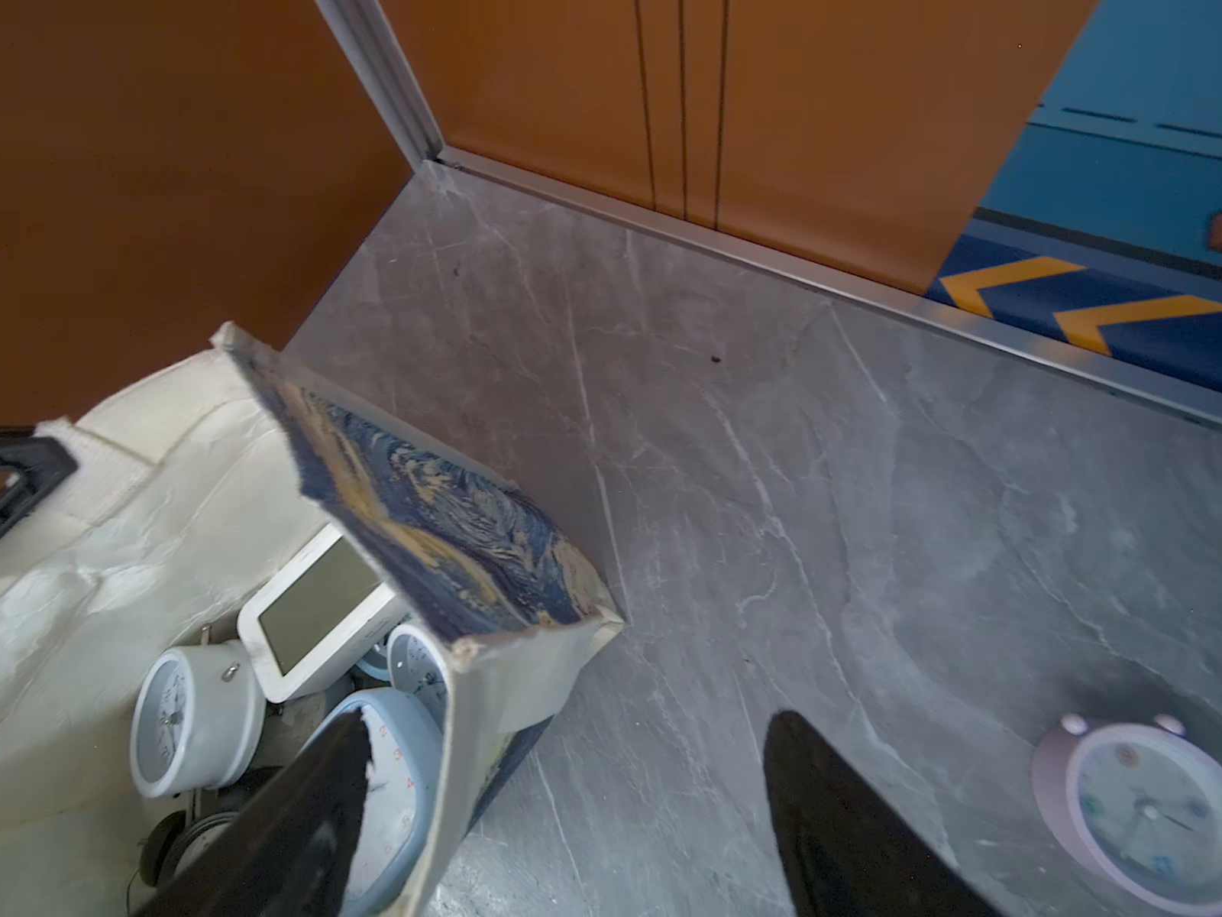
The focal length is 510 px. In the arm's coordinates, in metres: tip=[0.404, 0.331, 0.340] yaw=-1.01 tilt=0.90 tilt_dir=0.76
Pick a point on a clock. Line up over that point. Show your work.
Clock: at (202, 704)
Spot straight below the gripper: (672, 704)
Error right in the picture ≈ -0.274 m
Error up in the picture ≈ -0.002 m
Picture right, in the arm's axes = (cos(yaw), sin(yaw)) = (cos(-1.01), sin(-1.01)) = (0.532, -0.847)
Picture up, in the arm's axes = (-sin(yaw), cos(yaw)) = (0.847, 0.532)
Move = error right × picture right + error up × picture up = -0.274 × (0.532, -0.847) + (-0.002) × (0.847, 0.532) = (-0.147, 0.231) m
New position = tip + move = (0.404, 0.331) + (-0.147, 0.231) = (0.257, 0.562) m
Distance to move = √((-0.147)² + 0.231²) = 0.274 m
Lined up before moving (within 0.02 m)? 0.274 ≥ 0.02, so no
